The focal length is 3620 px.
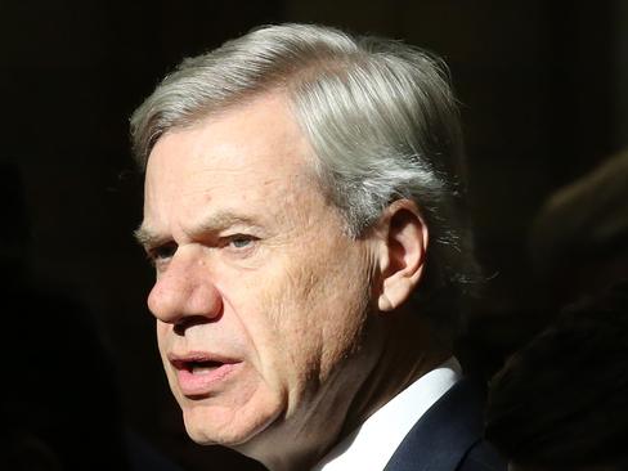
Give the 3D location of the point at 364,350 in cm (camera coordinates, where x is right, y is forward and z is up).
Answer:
(7, 527, -17)

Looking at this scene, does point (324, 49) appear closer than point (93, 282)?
Yes

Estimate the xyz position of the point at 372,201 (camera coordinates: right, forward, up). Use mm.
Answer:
(84, 5199, 49)

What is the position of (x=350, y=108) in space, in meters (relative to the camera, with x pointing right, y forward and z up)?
(0.05, 5.17, 0.18)

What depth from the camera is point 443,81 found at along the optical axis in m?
5.58

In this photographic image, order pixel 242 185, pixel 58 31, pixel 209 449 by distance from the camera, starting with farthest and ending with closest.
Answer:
pixel 58 31, pixel 209 449, pixel 242 185

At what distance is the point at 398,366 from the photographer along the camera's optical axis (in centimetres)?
538

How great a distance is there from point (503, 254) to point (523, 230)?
0.08 meters

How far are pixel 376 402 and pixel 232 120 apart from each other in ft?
1.62

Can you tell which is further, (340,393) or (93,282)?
(93,282)

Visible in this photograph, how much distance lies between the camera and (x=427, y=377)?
5.42 metres

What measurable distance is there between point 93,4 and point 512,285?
111 cm

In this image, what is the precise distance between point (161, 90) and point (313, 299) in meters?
0.48

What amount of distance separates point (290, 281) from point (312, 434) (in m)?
0.28

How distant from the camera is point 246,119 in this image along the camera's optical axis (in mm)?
5180

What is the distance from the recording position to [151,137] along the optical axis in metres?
5.45

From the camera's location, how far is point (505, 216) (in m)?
7.76

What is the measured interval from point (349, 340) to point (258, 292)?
16cm

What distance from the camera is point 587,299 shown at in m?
5.63

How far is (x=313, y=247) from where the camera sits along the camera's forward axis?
16.9ft

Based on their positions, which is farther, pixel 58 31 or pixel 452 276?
pixel 58 31

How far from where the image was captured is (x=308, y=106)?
5.17m

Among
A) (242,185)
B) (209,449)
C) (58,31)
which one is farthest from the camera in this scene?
(58,31)
